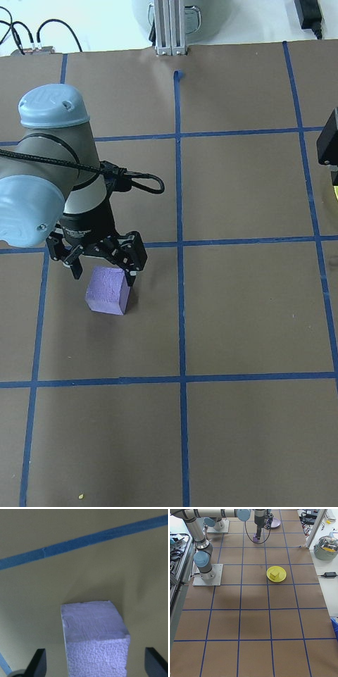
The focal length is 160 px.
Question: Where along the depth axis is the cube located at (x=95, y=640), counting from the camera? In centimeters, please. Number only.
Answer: 13.0

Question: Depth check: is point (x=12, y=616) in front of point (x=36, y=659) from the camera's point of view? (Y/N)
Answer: N

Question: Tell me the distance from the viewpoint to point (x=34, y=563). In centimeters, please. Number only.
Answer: 16.1

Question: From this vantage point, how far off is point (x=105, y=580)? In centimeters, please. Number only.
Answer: 17.9

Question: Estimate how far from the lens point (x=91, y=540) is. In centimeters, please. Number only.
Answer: 15.9

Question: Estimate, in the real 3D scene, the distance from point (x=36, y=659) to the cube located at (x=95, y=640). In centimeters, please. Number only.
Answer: 4.7

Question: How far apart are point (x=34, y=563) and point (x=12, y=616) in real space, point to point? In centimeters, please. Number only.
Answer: 6.9

